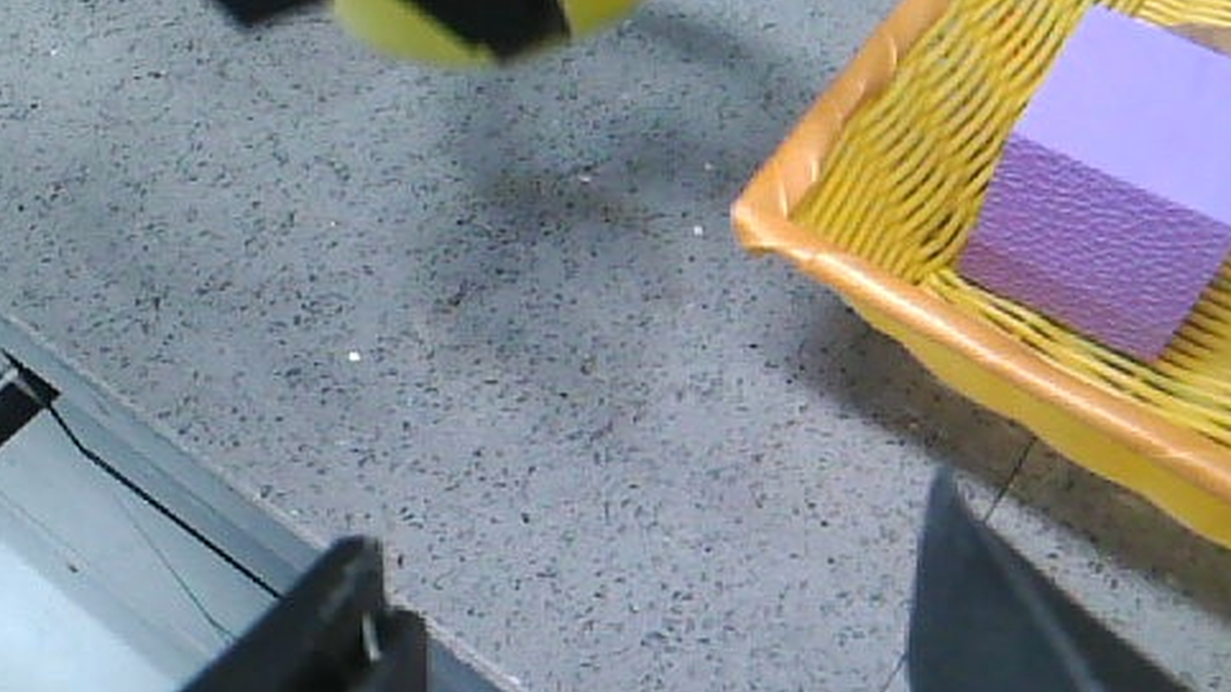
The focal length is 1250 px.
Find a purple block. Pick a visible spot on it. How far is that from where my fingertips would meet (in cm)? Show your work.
Where the fingertips would meet: pixel (665, 619), depth ≈ 11.7 cm
Purple block: pixel (1142, 149), depth ≈ 31.6 cm
Ahead = object depth - fingertip depth = 31.6 - 11.7 = 19.9 cm
Right of the fingertips ≈ 12.4 cm
Down from the fingertips ≈ -6.3 cm
Total distance = sqrt(ahead^2 + right^2 + down^2) = sqrt(19.9^2 + 12.4^2 + (-6.3)^2) = 24.3 cm
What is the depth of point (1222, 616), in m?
0.32
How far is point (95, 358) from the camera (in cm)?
37.6
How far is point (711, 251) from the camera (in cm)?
39.6
